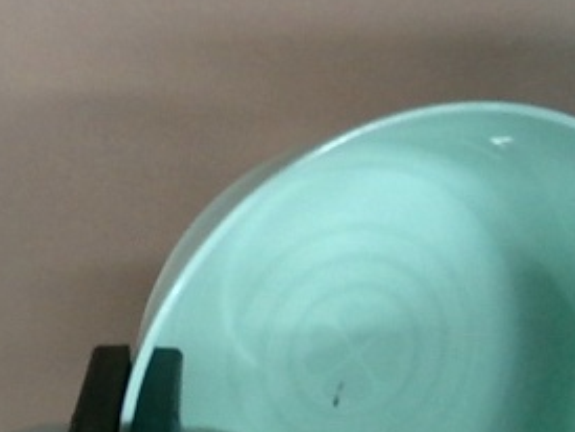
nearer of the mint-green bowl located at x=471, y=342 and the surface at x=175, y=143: the mint-green bowl located at x=471, y=342
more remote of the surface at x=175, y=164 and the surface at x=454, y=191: the surface at x=175, y=164
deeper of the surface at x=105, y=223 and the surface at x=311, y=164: the surface at x=105, y=223
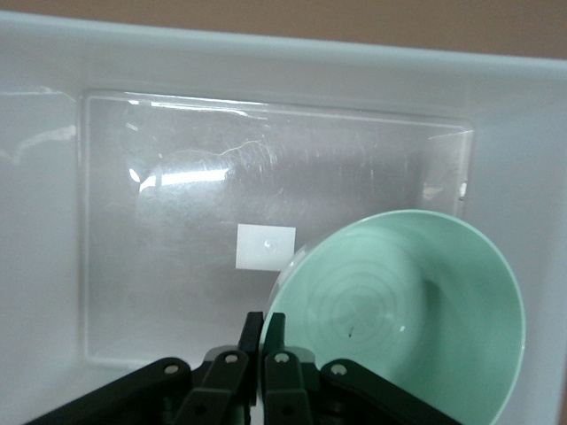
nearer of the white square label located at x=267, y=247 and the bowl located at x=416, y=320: the bowl
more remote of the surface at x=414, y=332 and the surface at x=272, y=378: the surface at x=414, y=332
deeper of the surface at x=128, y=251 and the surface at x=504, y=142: the surface at x=128, y=251
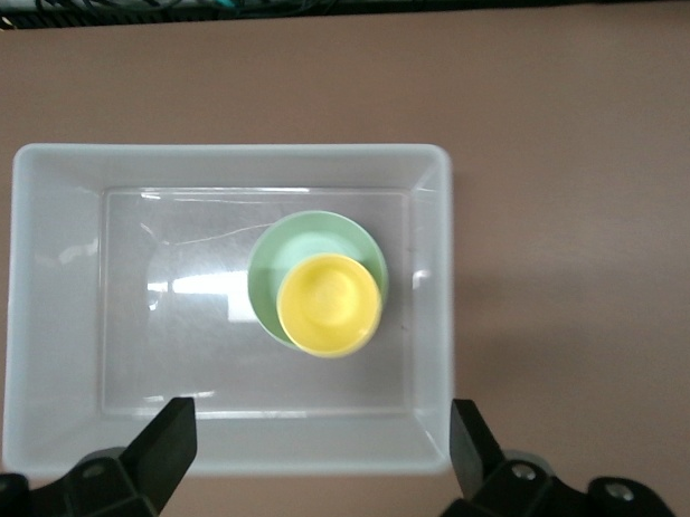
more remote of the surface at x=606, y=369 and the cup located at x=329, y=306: the surface at x=606, y=369
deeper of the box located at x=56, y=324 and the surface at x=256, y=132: the surface at x=256, y=132
